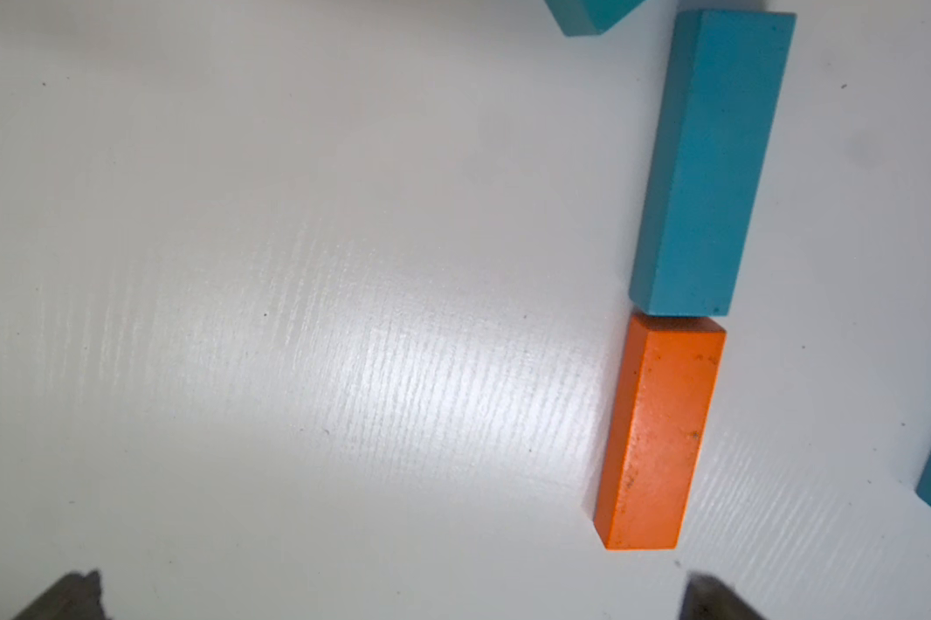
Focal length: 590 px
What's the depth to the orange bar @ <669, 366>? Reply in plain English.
The orange bar @ <669, 366> has a depth from the camera of 20.5 centimeters.
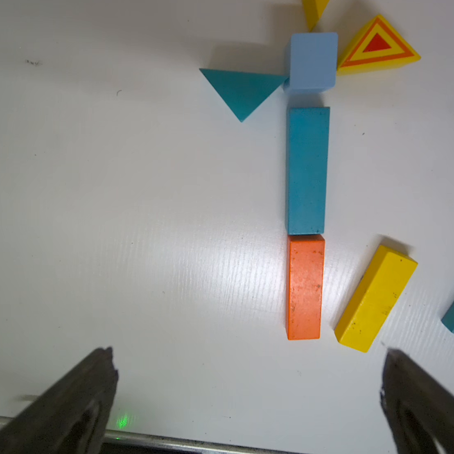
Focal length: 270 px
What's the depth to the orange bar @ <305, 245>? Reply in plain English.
The orange bar @ <305, 245> has a depth from the camera of 22.2 centimeters.
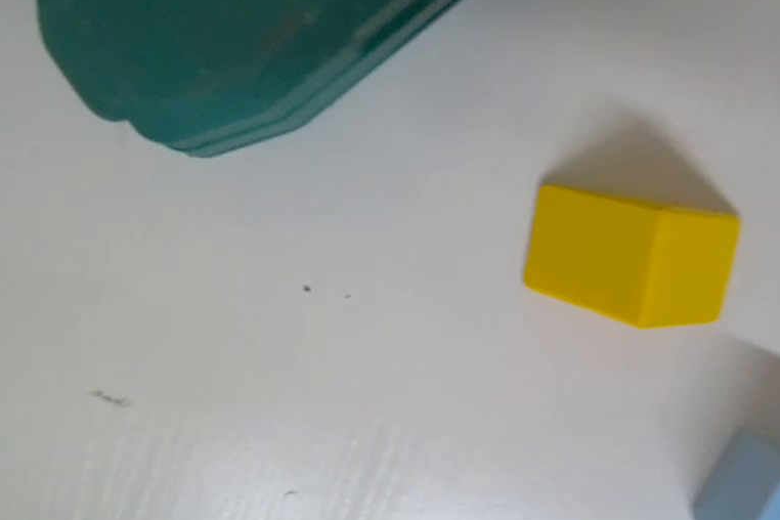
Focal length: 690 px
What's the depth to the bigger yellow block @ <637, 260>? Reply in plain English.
The bigger yellow block @ <637, 260> has a depth from the camera of 16.4 centimeters.
